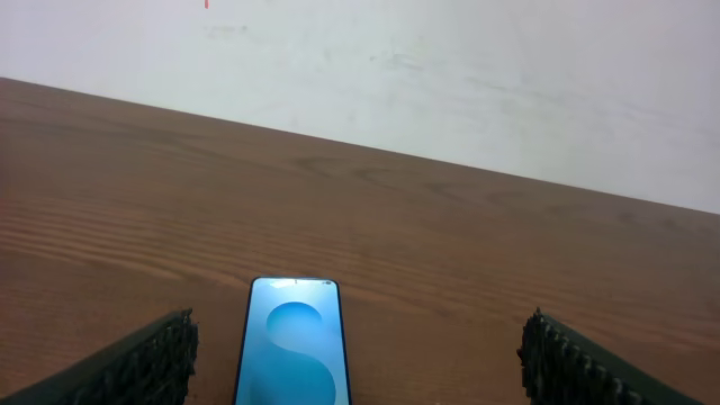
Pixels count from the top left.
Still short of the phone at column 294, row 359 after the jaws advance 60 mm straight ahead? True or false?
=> true
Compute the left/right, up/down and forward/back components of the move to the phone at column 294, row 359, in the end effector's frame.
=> 4.8 cm left, 14.0 cm down and 11.1 cm forward
